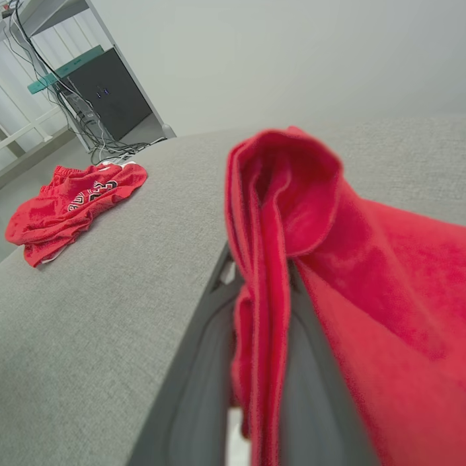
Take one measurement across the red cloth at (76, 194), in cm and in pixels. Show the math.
Actual span ≈ 15.2 cm
Edge pixels: (17, 244), (113, 164)
Span in the image = sqrt((113 - 17)^2 + (244 - 164)^2) = 125 px
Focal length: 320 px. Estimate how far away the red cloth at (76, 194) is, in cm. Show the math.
Distance = focal length * actual span / span in the image = 320 * 15.2 / 125 = 38.9 cm
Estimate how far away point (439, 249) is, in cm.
16.3
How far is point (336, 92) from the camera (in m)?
0.642
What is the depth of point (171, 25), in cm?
75.5
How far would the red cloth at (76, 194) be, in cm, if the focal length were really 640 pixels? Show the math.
Distance = focal length * actual span / span in the image = 640 * 15.2 / 125 = 77.8 cm
